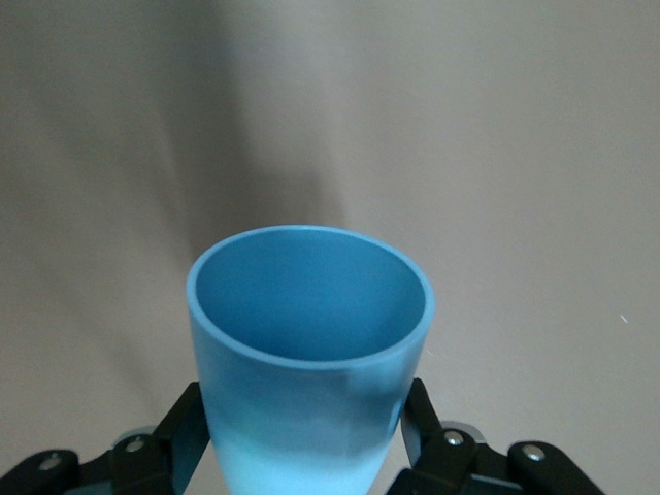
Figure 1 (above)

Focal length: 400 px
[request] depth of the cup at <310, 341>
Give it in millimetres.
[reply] 173 mm.
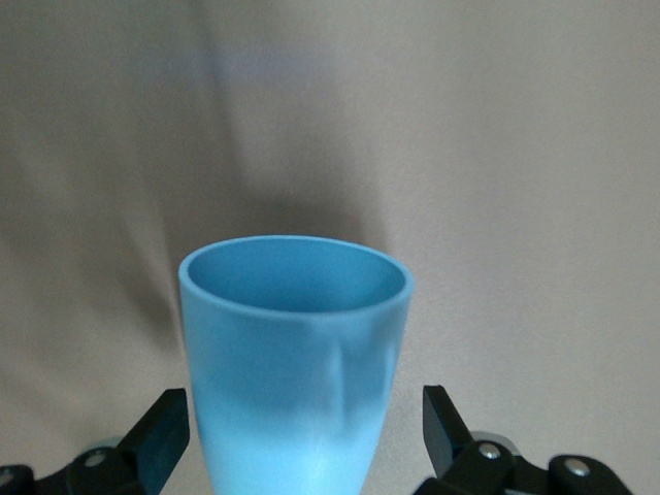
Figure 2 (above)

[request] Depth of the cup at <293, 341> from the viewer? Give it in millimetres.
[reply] 108 mm.
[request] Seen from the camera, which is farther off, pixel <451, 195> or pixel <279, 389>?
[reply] Pixel <451, 195>.
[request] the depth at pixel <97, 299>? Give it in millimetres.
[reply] 170 mm.
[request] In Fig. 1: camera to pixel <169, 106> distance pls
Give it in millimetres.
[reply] 220 mm.
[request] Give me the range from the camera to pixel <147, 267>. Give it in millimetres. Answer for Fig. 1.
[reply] 231 mm.
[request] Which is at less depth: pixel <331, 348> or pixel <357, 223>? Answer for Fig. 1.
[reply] Pixel <331, 348>.
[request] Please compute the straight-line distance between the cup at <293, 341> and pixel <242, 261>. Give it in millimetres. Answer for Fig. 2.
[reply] 55 mm.
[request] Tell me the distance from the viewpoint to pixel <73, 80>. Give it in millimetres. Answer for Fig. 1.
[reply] 214 mm.
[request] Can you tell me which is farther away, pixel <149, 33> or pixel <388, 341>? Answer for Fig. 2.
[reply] Pixel <149, 33>.
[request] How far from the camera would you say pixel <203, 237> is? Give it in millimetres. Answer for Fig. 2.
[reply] 171 mm.
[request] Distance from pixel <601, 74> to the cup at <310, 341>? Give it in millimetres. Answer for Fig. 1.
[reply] 234 mm.
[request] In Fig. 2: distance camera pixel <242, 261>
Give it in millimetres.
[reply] 153 mm.
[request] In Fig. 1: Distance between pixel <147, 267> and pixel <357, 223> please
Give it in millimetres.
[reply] 125 mm.
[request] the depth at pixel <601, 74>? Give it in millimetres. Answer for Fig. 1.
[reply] 239 mm.
